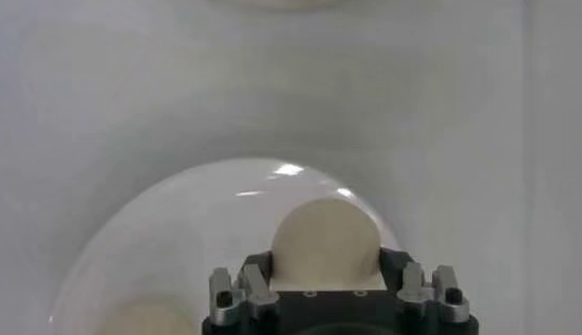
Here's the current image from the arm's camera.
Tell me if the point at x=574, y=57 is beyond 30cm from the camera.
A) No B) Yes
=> B)
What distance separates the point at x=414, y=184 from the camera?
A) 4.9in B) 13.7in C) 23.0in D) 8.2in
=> B)
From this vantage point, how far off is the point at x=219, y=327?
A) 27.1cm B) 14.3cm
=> B)
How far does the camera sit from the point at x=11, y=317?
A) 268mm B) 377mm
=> A)
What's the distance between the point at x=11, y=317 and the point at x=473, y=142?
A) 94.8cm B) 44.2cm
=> B)
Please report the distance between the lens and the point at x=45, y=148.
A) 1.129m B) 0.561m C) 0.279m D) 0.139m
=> C)
